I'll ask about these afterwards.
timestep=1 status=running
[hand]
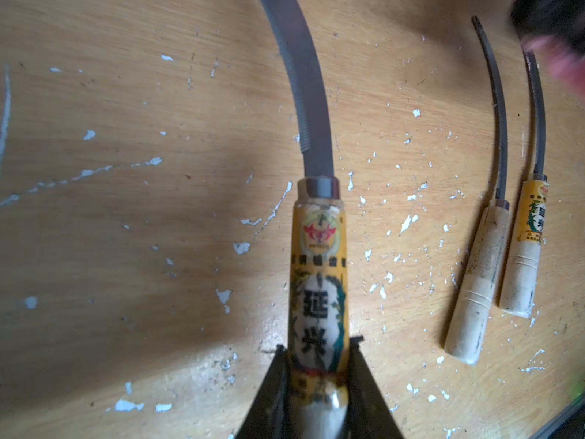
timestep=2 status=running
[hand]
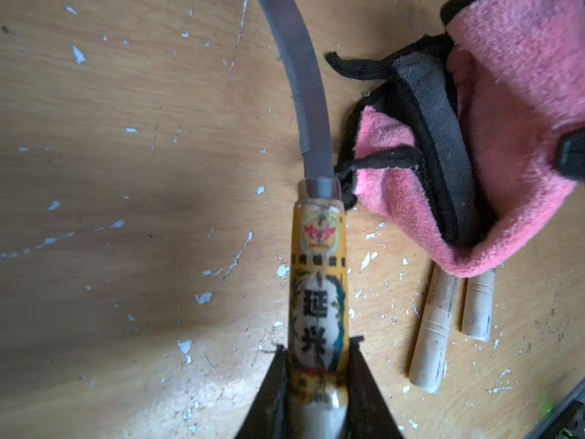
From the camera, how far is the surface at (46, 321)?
12.2 cm
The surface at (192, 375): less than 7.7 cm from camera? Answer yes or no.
No
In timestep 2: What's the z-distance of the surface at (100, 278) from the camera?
13.1 cm
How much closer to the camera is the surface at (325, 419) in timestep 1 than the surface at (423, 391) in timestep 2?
15.1 cm
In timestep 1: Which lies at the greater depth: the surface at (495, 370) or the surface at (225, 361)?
The surface at (495, 370)
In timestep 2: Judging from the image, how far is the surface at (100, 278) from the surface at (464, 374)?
32.3 cm
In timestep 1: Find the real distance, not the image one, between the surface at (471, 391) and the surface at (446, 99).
24.7 cm
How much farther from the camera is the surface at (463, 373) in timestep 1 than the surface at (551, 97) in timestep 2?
9.4 cm
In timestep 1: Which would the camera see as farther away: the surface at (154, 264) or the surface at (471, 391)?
The surface at (471, 391)
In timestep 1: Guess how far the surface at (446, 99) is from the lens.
19.8 cm
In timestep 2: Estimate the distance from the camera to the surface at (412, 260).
22.1 cm
